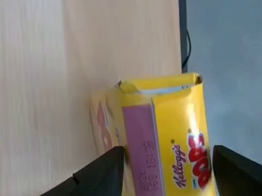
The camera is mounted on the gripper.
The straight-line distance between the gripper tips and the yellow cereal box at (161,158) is 12 mm.
